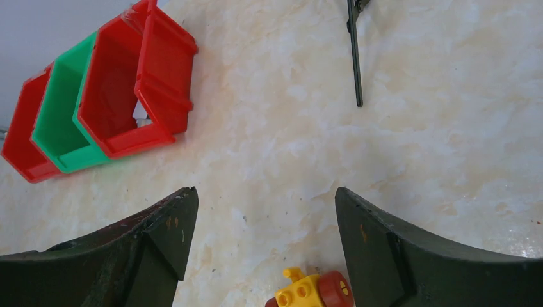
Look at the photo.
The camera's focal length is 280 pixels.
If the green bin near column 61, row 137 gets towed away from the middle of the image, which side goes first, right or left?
Left.
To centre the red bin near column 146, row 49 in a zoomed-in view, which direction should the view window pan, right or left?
Left.
